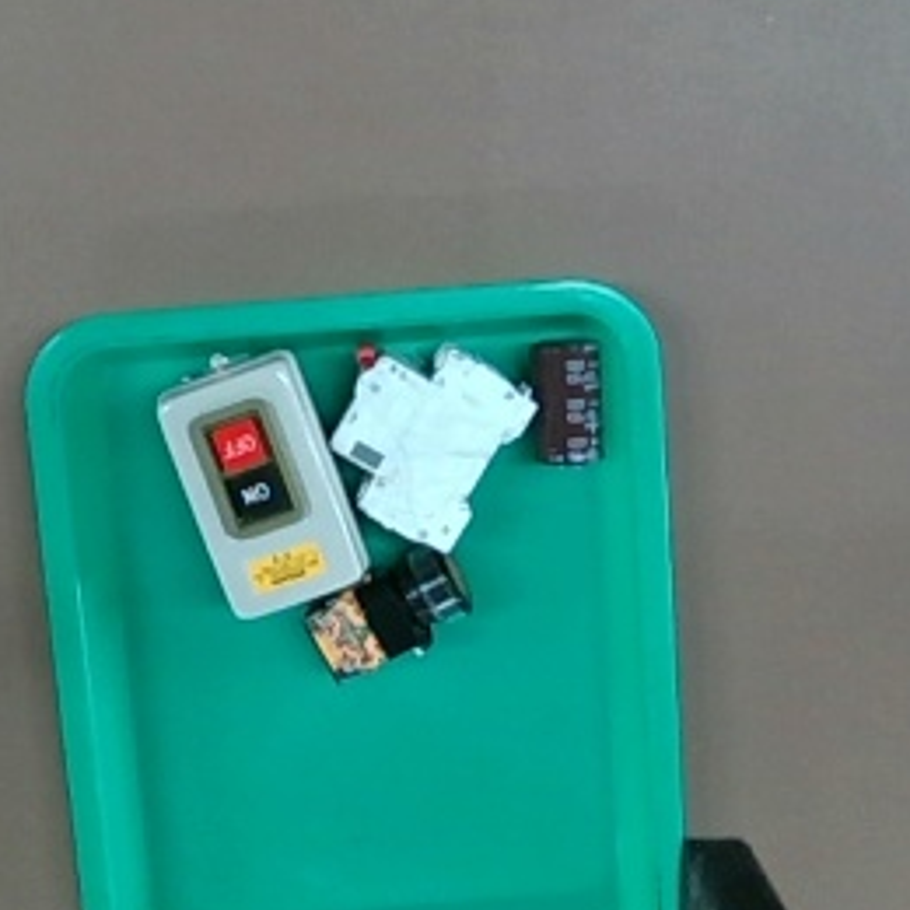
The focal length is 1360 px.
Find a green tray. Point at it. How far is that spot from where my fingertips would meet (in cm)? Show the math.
Where the fingertips would meet: pixel (286, 870), depth ≈ 16.4 cm
Green tray: pixel (418, 848), depth ≈ 61.7 cm
Ahead = object depth − fingertip depth = 61.7 − 16.4 = 45.3 cm
Right of the fingertips ≈ 3.2 cm
Down from the fingertips ≈ 16.2 cm
Straight-line distance = √(ahead² + right² + down²) = √(45.3² + 3.2² + 16.2²) = 48.2 cm
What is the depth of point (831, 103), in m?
0.576
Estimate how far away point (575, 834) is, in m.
0.616
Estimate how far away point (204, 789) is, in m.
0.613
